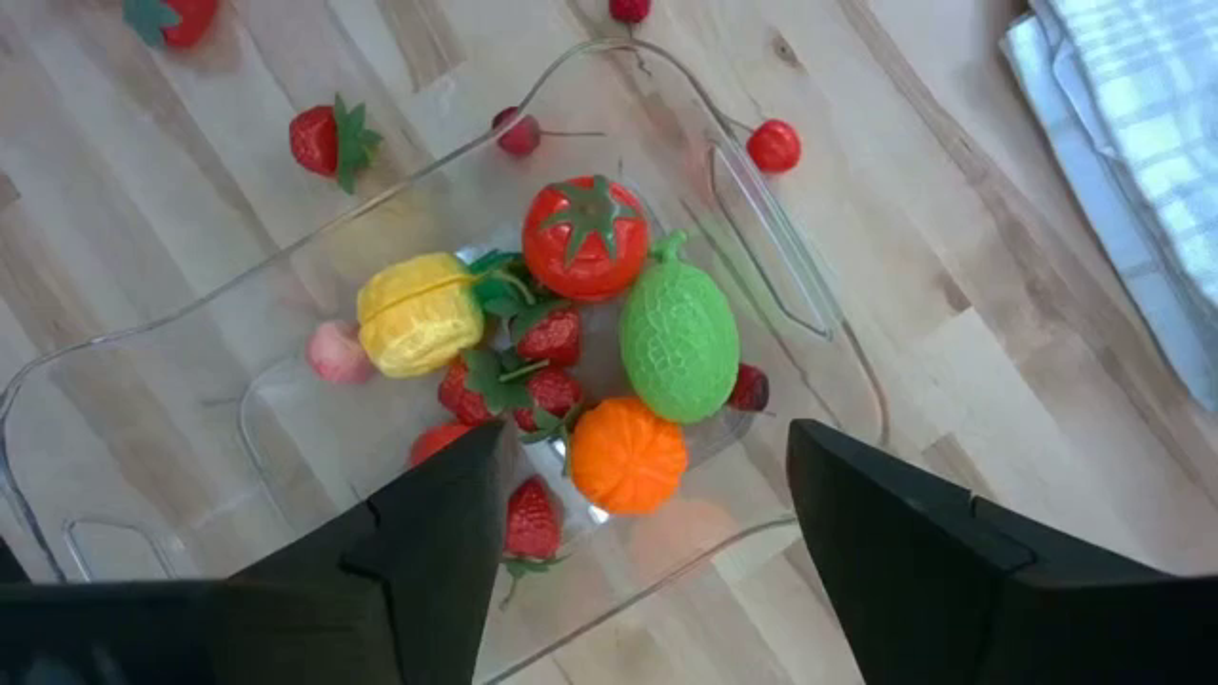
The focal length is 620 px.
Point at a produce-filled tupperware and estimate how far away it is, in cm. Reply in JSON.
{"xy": [193, 453], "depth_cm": 29.8}
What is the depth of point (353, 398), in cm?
29.9
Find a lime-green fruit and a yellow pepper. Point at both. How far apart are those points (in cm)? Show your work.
Lime-green fruit: at (678, 332), depth ≈ 25.3 cm
Yellow pepper: at (415, 305), depth ≈ 25.7 cm
Gap in the image plane ≈ 10.9 cm
Depth gap = 25.7 - 25.3 = 0.4 cm
Distance = sqrt(gap in the image plane^2 + depth gap^2) = sqrt(10.9^2 + 0.4^2) = 10.9 cm
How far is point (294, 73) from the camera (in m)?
0.305
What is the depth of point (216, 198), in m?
0.303
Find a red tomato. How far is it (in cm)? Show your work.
Position in the image: (585, 221)
Edge pixels: (525, 249), (647, 229)
Span in pixels = sqrt((647 - 525)^2 + (249 - 229)^2) = 124 px
Actual span ≈ 5.1 cm
Distance = focal length * actual span / span in pixels = 620 * 5.1 / 124 = 25.5 cm
